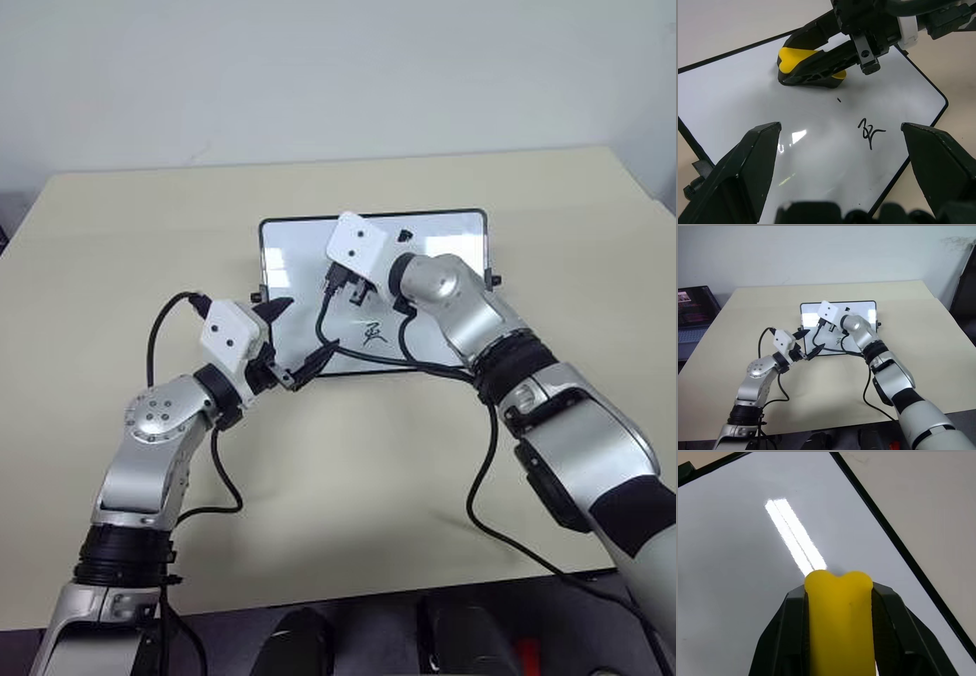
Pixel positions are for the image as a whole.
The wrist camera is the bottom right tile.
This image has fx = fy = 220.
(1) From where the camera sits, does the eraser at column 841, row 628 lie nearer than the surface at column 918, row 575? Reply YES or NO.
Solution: YES
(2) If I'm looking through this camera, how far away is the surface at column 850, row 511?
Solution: 12.6 centimeters
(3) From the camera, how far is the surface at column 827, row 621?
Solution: 8.1 centimeters
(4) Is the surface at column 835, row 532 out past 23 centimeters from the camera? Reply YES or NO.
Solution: NO
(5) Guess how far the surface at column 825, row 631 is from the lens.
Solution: 8.0 centimeters
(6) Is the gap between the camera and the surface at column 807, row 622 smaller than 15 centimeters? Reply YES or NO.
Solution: YES
